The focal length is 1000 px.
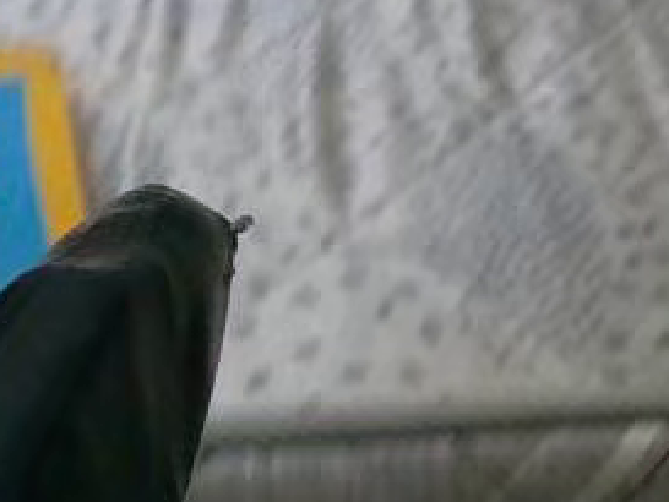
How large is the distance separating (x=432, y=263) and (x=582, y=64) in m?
0.134

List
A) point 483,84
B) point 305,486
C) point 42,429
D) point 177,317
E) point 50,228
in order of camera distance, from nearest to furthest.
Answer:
point 42,429 < point 177,317 < point 305,486 < point 50,228 < point 483,84

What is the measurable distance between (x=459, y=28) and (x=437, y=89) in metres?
0.045

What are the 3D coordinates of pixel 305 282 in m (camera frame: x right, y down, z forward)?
(-0.008, 0.010, 0.329)

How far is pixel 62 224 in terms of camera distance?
323mm

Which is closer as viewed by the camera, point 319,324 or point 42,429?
point 42,429

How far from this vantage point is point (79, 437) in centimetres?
6.9

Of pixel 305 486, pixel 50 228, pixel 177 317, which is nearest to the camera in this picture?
pixel 177 317

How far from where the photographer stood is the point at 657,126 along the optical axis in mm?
387

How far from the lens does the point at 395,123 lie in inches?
15.11

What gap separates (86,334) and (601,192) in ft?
1.024

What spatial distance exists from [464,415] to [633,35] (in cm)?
21.8

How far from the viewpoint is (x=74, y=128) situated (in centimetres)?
37.6

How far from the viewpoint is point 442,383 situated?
0.993 ft

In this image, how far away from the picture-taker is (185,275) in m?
0.089

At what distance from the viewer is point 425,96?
0.394 meters

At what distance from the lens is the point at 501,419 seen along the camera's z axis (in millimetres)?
295

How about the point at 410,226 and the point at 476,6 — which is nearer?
the point at 410,226

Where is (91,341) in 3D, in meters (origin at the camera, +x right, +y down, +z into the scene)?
(-0.016, 0.006, 0.072)

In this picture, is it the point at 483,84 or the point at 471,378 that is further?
the point at 483,84

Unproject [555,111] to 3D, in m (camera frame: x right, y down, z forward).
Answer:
(0.090, -0.056, 0.391)

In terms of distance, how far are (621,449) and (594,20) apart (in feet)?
0.714
